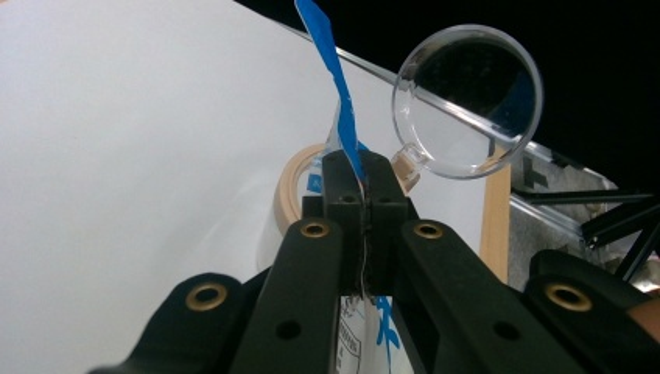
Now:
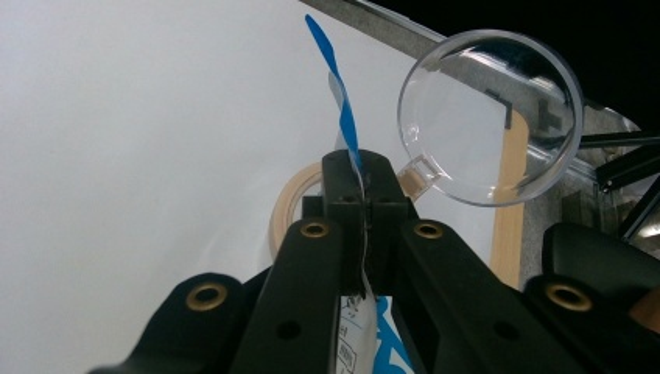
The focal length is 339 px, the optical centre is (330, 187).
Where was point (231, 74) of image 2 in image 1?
[241, 90]
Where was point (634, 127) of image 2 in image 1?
[613, 186]
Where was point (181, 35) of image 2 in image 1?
[200, 55]
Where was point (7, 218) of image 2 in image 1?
[23, 191]
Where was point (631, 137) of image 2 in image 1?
[610, 195]
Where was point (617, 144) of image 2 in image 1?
[598, 201]
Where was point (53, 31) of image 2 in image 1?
[89, 43]
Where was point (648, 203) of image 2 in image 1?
[634, 259]
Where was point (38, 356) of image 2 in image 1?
[33, 318]
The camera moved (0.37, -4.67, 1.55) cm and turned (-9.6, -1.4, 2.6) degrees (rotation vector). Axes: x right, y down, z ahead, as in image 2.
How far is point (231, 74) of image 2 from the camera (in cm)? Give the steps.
Same point in image 1: (241, 90)
Lens distortion: small
Corrected for the turn = (241, 90) rotated by (9.6, 1.4, -2.6) degrees = (239, 30)
Shift in y = 30 - 74 = -44 px
Pixels from centre = 30 - 187 = -157 px
Depth = (focal length * move down - pixels from centre * move ahead) / shift = (339 * (-4.67) - (-157) * 1.55) / (-44) = (-1583.13 - (-243.35)) / (-44) = -1339.78 / (-44) = 30.4 cm
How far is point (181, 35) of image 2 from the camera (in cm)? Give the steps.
Same point in image 1: (200, 55)
Lens distortion: small
Corrected for the turn = (200, 55) rotated by (9.6, 1.4, -2.6) degrees = (191, -7)
Shift in y = -7 - 35 = -42 px
Pixels from centre = -7 - 187 = -194 px
Depth = (focal length * move down - pixels from centre * move ahead) / shift = (339 * (-4.67) - (-194) * 1.55) / (-42) = (-1583.13 - (-300.7)) / (-42) = -1282.43 / (-42) = 30.5 cm
